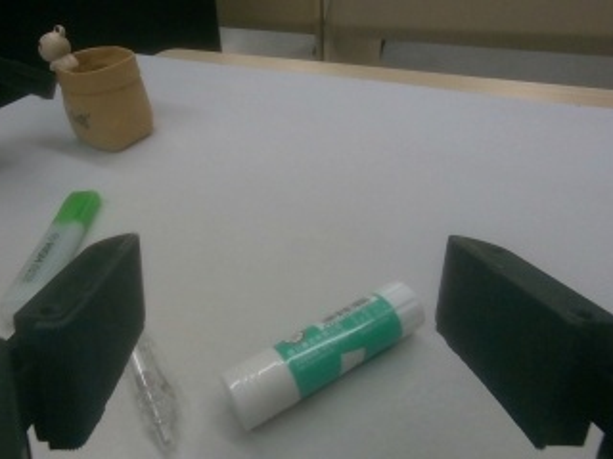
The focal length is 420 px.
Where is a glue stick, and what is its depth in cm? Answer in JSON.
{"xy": [282, 375], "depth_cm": 17.0}
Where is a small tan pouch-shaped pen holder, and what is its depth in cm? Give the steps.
Position in the image: (108, 106)
Endpoints: (91, 47), (120, 150)
Span in pixels = √((120 − 91)² + (150 − 47)²) = 107 px
Physical span ≈ 10.2 cm
Depth = focal length × physical span ÷ span in pixels = 420 × 10.2 ÷ 107 = 40.0 cm
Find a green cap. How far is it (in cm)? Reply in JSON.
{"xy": [81, 203], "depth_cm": 30.8}
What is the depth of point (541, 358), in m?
0.069
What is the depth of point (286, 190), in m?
0.313
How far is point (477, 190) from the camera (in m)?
0.287
